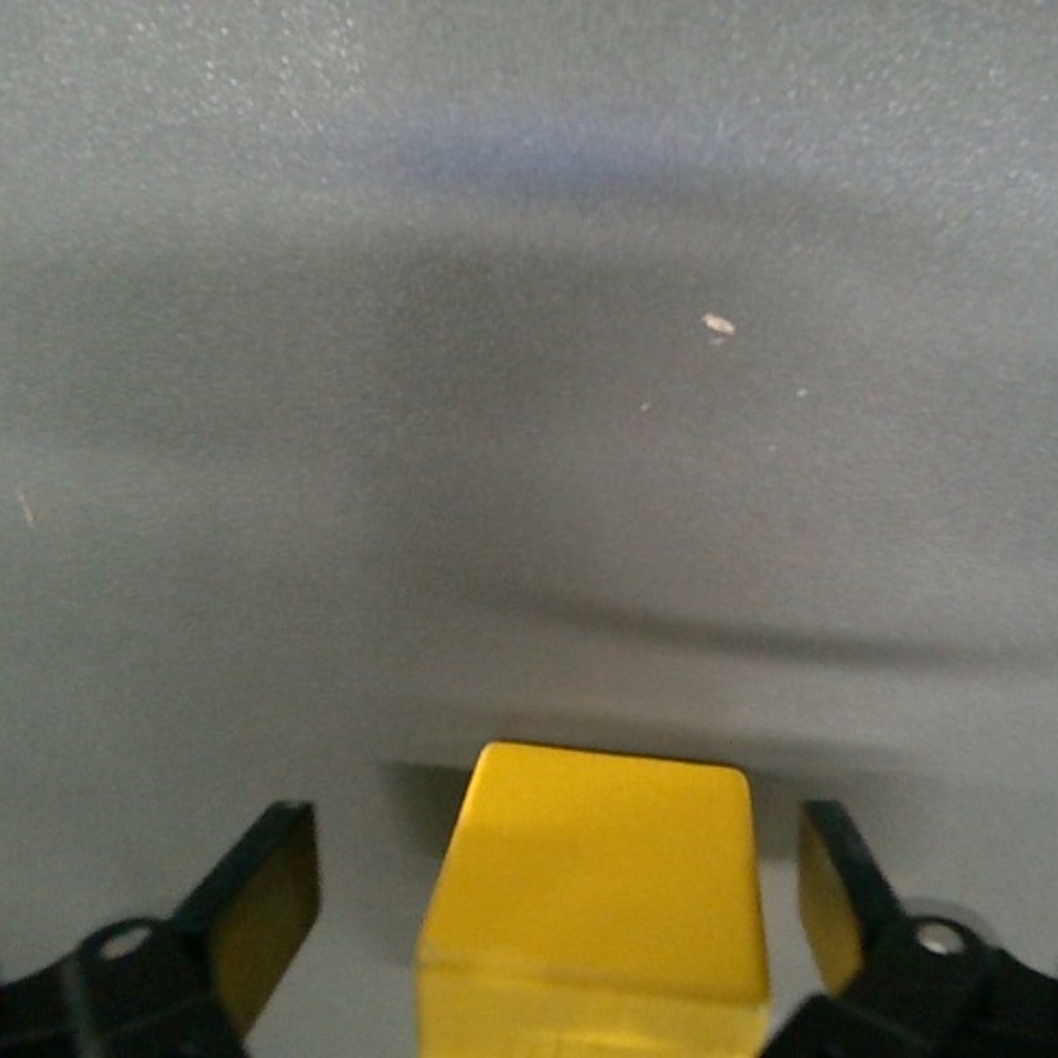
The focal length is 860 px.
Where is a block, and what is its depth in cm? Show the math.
Location: (596, 900)
Edges: (430, 900), (761, 900)
Size in pixels = 761 - 430 = 331 px
Actual size ≈ 4.9 cm
Depth = focal length * actual size / size in pixels = 860 * 4.9 / 331 = 12.7 cm
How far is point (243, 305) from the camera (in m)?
0.135
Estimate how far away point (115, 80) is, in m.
0.124
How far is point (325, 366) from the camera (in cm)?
13.7
